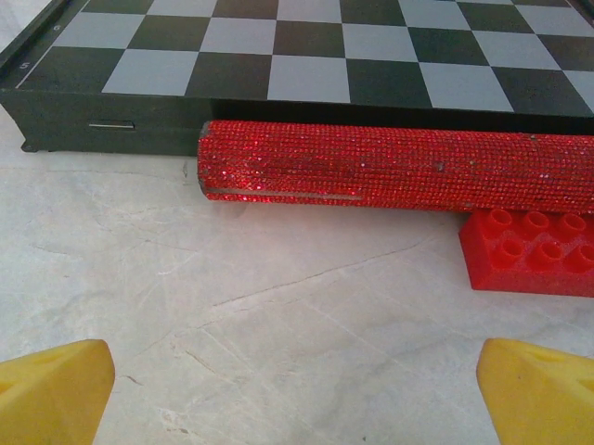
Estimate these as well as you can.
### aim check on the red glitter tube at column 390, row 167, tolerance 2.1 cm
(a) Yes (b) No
b

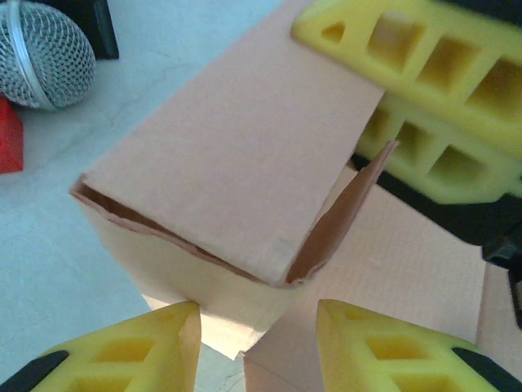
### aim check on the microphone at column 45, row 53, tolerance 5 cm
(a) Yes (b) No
b

